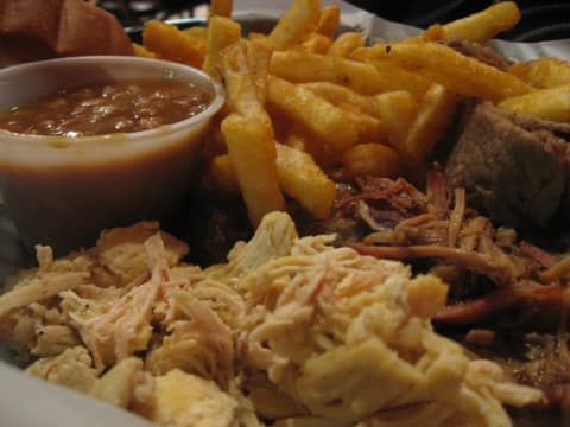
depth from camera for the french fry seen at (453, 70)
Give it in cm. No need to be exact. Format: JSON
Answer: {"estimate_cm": 43}
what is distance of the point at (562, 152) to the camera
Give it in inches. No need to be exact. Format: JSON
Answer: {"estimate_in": 16}
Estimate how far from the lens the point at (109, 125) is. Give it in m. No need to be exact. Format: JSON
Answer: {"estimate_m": 0.44}
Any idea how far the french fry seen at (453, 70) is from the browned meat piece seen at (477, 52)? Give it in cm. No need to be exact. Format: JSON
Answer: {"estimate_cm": 4}
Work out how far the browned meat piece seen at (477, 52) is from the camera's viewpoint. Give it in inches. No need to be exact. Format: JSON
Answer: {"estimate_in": 18}
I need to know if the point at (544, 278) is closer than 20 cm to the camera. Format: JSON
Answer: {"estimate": false}
